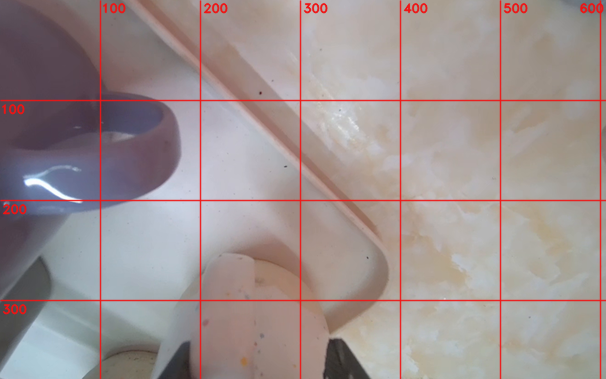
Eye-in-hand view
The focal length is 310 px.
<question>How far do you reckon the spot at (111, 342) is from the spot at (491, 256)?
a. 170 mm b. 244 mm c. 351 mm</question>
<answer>b</answer>
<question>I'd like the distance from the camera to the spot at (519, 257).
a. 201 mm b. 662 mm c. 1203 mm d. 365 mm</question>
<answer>a</answer>
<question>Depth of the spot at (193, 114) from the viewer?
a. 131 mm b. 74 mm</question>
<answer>a</answer>
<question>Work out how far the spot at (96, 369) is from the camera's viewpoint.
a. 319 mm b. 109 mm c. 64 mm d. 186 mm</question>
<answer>d</answer>
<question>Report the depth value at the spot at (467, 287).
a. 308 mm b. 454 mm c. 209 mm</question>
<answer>c</answer>
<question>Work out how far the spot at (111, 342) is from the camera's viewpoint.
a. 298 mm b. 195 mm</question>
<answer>b</answer>
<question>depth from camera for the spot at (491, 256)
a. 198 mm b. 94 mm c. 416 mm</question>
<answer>a</answer>
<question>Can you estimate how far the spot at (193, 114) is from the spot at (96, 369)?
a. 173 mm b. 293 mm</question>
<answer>a</answer>
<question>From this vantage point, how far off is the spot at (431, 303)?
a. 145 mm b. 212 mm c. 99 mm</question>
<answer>b</answer>
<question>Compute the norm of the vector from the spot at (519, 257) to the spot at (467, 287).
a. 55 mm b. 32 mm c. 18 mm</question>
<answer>b</answer>
